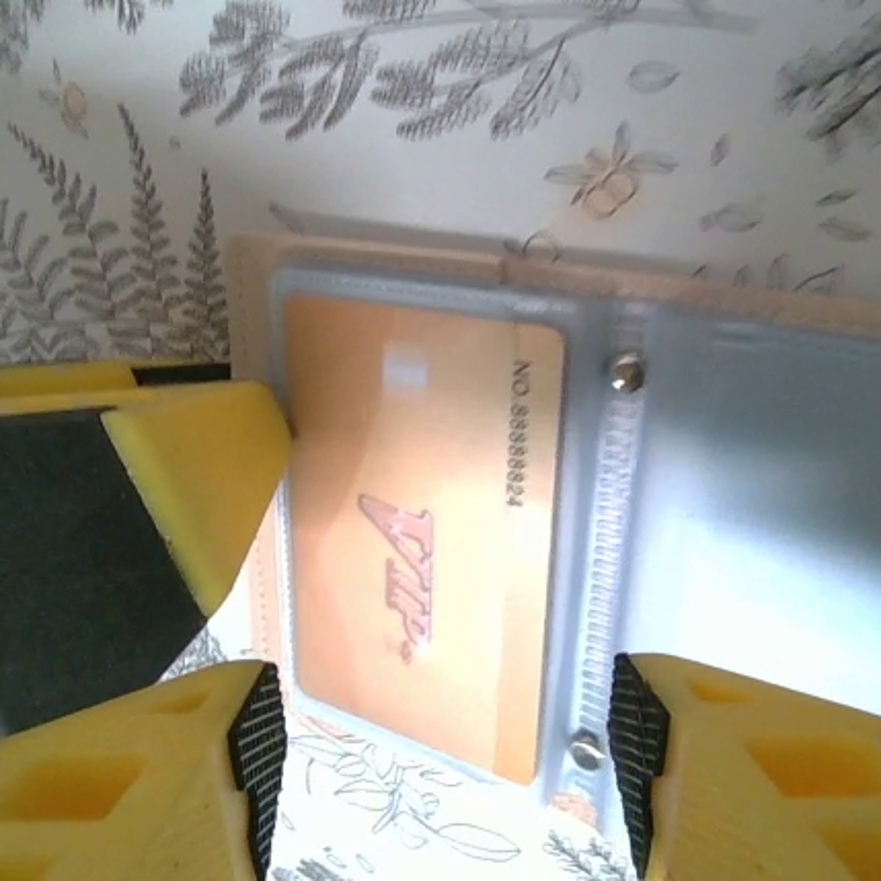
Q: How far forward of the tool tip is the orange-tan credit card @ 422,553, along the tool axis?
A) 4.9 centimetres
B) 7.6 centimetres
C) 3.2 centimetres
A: A) 4.9 centimetres
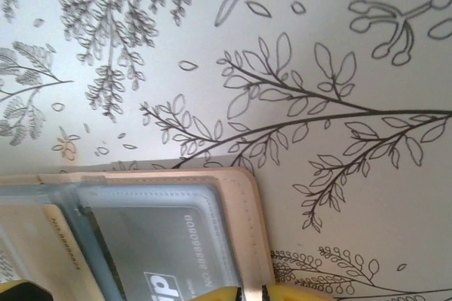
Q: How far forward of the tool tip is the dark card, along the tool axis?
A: 1.7 centimetres
